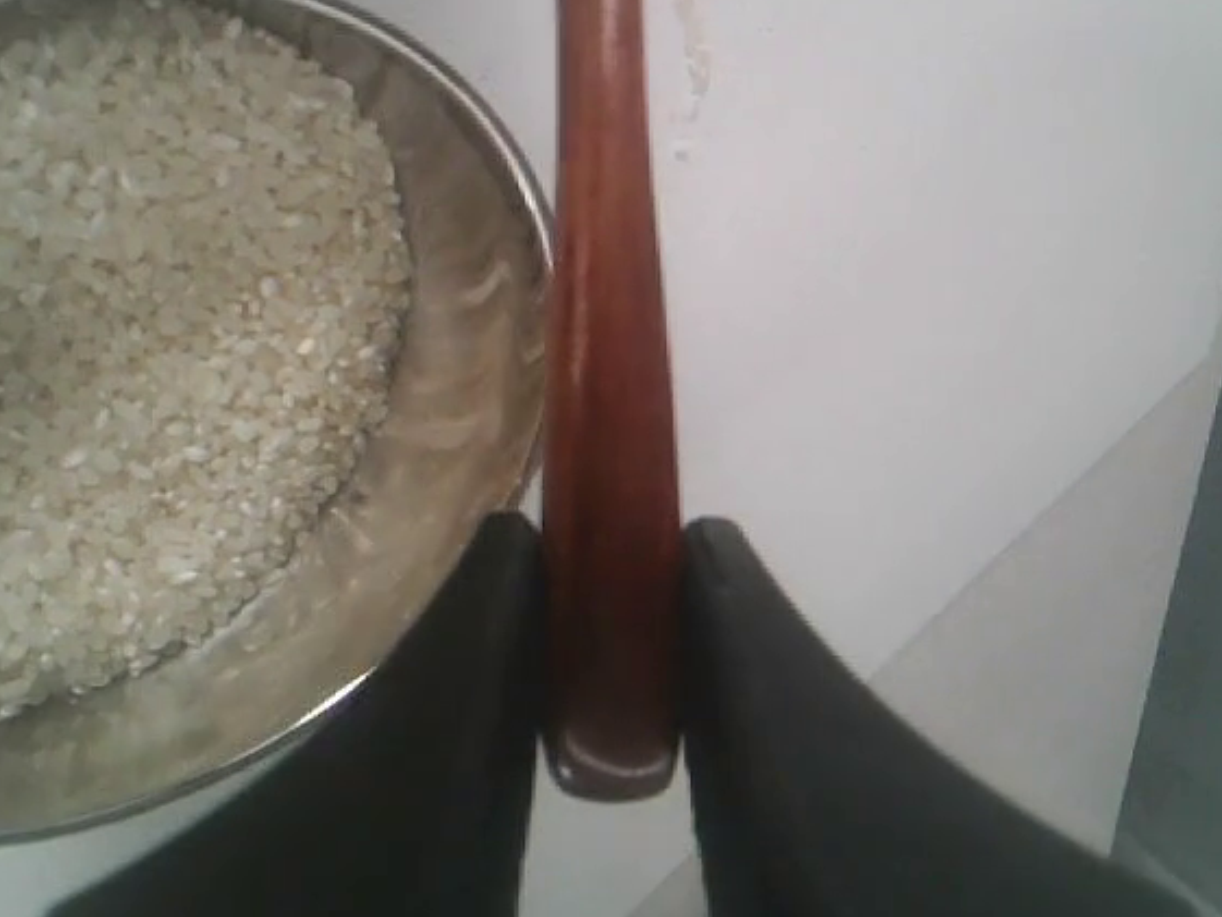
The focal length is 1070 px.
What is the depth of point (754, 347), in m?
0.350
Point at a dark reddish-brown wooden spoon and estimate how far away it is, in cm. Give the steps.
Position in the image: (611, 519)
Edge pixels: (547, 340), (665, 340)
Size in pixels = 665 − 547 = 118 px
Actual size ≈ 1.3 cm
Distance = focal length × actual size / size in pixels = 1070 × 1.3 / 118 = 11.8 cm
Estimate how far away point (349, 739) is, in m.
0.075
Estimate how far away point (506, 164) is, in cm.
16.4
